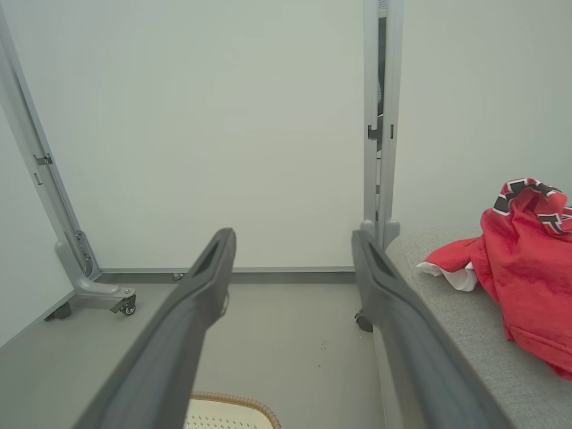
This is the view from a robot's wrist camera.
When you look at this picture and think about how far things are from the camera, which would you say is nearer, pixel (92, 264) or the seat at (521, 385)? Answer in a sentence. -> The nearer one is the seat at (521, 385).
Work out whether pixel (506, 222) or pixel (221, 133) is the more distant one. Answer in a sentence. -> Pixel (221, 133) is the farther one.
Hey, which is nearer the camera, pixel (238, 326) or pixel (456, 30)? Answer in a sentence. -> Pixel (456, 30) sits closer.
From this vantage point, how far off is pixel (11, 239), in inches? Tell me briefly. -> Approximately 29.0 inches.
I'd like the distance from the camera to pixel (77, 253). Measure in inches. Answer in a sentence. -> I'd say 37.5 inches.
